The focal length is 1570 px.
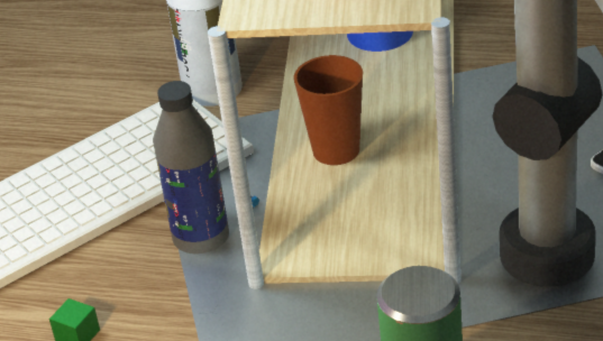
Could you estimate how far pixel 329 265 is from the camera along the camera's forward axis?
4.733ft

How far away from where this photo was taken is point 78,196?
1541mm

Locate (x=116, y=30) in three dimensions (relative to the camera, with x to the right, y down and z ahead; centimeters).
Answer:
(-21.2, -16.0, 180.1)

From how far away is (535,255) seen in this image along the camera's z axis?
4.545ft

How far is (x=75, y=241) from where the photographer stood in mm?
1501

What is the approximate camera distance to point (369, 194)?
151.6 centimetres

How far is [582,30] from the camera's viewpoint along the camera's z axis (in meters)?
1.710

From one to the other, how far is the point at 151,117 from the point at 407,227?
12.57 inches

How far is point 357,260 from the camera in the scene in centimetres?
144.4

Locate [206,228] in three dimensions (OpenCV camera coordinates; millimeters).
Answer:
(-89, 54, 1466)

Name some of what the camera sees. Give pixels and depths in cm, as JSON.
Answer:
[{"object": "bottle", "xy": [189, 173], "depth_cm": 142.3}]

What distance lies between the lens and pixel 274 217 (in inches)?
59.20
